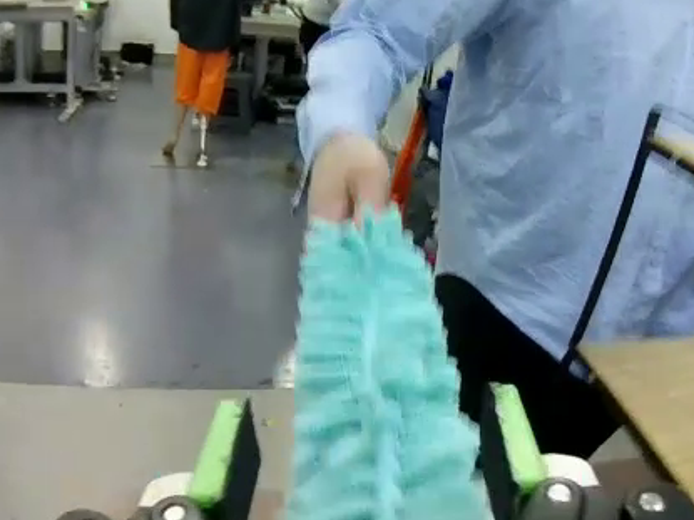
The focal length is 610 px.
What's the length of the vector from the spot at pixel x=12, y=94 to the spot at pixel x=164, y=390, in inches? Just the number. 154.9
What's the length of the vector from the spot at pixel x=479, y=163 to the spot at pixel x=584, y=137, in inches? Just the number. 5.1
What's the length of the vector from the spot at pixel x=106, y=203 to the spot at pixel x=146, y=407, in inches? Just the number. 60.5
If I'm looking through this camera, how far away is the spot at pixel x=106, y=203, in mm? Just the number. 2954
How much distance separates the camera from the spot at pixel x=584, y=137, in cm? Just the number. 59.5
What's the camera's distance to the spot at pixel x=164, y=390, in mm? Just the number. 1856
